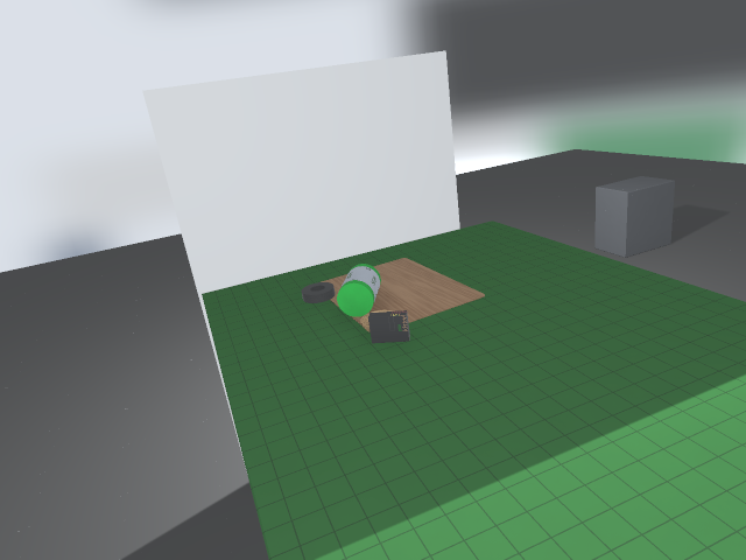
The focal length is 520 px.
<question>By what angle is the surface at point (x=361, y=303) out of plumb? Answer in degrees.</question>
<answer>0</answer>
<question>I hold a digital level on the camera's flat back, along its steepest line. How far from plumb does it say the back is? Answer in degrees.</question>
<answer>21</answer>
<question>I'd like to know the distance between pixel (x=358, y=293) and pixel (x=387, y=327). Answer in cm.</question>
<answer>12.5</answer>
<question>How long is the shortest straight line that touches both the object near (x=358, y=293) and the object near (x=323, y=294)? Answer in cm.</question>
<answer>3.8</answer>
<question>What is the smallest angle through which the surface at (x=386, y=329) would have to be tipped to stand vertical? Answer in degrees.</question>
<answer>0</answer>
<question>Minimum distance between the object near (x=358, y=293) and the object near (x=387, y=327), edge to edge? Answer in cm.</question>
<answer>8.8</answer>
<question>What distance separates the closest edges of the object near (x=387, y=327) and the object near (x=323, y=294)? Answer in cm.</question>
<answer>21.5</answer>
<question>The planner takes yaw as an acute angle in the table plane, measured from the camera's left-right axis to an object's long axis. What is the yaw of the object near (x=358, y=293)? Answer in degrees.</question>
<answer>81</answer>
